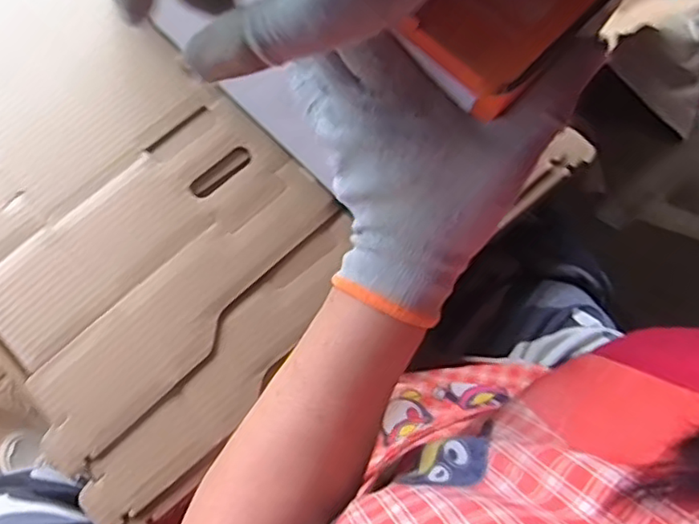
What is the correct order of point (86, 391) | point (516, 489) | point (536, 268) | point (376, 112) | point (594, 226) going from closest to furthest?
point (516, 489), point (376, 112), point (86, 391), point (536, 268), point (594, 226)

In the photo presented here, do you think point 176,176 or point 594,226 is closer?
point 176,176

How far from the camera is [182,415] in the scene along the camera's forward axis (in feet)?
1.49

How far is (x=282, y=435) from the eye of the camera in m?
0.27

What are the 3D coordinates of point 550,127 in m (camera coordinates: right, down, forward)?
(0.077, -0.053, 0.261)

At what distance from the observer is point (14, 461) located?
30.03 inches

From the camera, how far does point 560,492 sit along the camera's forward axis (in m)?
0.22

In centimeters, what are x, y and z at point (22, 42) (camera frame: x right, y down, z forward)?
(-29.5, -19.9, 52.3)

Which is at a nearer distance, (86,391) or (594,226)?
(86,391)

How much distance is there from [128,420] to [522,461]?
12.05 inches

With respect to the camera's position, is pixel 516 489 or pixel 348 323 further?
pixel 348 323

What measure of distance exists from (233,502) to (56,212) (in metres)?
0.33

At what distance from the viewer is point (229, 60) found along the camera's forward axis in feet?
0.72

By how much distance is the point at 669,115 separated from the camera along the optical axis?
2.858ft

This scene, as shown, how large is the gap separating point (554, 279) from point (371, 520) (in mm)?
425

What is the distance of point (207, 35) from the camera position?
222 millimetres

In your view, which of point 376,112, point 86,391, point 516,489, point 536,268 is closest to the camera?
point 516,489

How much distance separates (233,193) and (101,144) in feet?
0.41

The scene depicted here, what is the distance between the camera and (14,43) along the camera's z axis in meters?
0.52

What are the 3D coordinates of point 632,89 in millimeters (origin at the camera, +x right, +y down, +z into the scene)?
(349, -215, 846)

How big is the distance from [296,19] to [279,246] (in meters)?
0.30

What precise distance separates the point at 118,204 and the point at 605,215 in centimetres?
88.6

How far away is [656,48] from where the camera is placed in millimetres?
890
